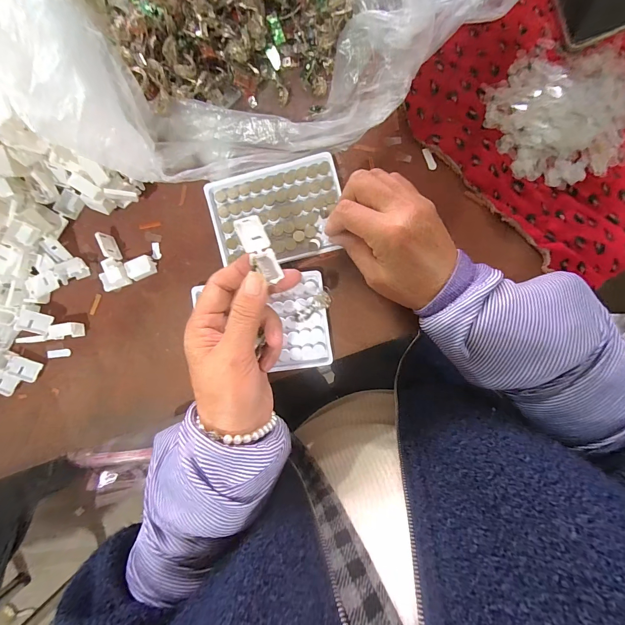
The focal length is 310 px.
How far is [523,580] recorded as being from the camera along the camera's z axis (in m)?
0.17

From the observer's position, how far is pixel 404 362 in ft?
1.40

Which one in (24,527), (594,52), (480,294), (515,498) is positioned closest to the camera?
(515,498)

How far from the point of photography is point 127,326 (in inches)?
12.54

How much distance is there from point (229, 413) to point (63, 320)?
220 millimetres

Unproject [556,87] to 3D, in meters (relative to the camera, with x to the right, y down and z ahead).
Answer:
(0.242, -0.224, 0.312)

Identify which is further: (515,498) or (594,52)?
(594,52)

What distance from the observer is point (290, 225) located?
0.31 meters

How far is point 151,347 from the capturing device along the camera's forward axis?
0.32 m

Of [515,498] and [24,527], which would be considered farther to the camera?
[24,527]

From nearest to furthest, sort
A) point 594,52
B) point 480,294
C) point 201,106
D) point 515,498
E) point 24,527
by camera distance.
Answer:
1. point 515,498
2. point 480,294
3. point 201,106
4. point 594,52
5. point 24,527

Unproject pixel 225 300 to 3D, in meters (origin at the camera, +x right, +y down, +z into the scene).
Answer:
(-0.069, -0.010, 0.249)

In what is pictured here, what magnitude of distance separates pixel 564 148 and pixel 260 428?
394 millimetres

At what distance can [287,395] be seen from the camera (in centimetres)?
54.5

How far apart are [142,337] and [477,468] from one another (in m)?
0.32

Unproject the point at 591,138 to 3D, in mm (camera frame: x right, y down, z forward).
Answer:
(277, -173, 312)

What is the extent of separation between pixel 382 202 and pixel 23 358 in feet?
1.25

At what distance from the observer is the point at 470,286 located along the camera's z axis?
0.25m

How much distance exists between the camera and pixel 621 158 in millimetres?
317

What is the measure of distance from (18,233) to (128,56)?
0.19m

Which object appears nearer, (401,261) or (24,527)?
(401,261)

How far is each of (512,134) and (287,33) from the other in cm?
24.4

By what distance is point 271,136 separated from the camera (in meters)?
0.29
